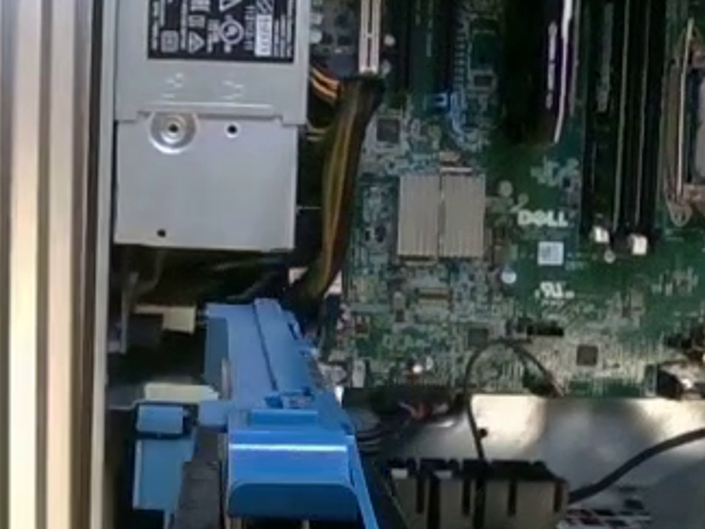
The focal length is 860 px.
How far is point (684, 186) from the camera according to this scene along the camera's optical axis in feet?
1.554

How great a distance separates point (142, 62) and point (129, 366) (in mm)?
117

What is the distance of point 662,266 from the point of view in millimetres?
481

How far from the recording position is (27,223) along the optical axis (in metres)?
0.450

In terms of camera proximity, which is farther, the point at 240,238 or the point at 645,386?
the point at 645,386

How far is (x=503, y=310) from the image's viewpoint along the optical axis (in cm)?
46.9

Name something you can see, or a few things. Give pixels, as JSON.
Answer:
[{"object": "disk", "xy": [270, 423]}]

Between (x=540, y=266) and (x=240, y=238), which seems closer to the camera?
(x=240, y=238)

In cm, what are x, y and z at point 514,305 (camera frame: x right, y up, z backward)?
(8.3, -2.1, -47.0)

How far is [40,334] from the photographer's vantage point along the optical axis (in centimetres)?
45.7

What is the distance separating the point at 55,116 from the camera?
0.447 meters

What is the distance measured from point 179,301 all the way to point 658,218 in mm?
261

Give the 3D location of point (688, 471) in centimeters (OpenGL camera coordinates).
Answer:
(15.3, -9.5, -42.7)

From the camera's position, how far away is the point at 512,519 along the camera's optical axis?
1.311 ft

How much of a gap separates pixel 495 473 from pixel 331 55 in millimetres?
217

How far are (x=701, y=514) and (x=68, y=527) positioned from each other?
0.321 meters

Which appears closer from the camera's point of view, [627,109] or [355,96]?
[355,96]

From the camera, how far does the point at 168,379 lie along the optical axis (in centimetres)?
32.0
